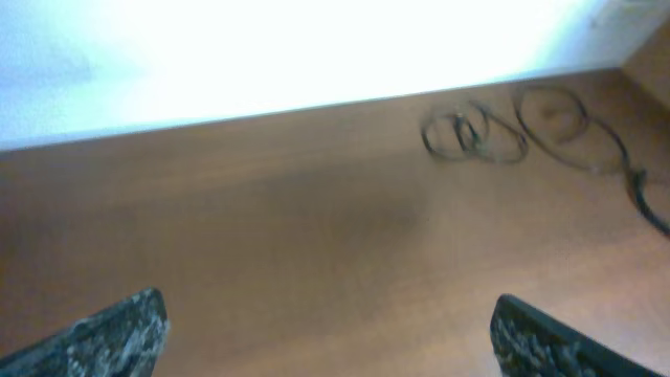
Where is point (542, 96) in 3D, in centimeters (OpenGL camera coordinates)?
(48.9, 21.8, -79.7)

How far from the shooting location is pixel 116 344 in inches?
2.86

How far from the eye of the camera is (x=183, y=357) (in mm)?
420

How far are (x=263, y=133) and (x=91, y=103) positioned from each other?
0.28 meters

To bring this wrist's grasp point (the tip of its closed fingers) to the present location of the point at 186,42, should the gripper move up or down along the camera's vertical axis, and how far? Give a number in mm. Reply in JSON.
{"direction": "up", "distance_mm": 255}

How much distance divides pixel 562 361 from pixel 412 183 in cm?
55.1

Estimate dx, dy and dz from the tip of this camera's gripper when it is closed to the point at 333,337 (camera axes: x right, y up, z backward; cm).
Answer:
(-0.2, -16.5, -35.9)

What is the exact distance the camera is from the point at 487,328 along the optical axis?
1.590ft

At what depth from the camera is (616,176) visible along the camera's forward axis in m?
0.68

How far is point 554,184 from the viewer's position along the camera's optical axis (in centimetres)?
65.0

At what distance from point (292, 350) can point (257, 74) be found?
44.4cm

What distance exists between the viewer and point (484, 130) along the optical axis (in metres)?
0.71

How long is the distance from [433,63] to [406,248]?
40.3cm

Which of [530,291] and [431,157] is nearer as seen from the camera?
[530,291]

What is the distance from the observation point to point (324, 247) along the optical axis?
1.718ft

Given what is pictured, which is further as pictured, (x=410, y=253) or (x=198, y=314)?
(x=410, y=253)

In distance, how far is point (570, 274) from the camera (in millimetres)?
547

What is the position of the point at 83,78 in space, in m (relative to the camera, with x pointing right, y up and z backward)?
(-0.377, 0.166, -0.502)

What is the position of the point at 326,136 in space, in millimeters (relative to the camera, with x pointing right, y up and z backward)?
(-19, 100, -647)

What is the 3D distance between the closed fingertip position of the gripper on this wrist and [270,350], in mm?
392

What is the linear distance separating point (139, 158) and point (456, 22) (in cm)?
62.0

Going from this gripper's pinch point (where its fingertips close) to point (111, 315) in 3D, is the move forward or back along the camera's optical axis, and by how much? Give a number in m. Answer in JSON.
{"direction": "back", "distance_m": 0.022}

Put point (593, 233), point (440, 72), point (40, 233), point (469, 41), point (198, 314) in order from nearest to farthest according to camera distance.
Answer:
point (198, 314) → point (40, 233) → point (593, 233) → point (469, 41) → point (440, 72)

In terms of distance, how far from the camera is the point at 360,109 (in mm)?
698

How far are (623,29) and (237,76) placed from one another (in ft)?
2.98

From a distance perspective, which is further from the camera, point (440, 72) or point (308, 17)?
point (440, 72)

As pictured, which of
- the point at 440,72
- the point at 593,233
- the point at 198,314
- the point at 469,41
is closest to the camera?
the point at 198,314
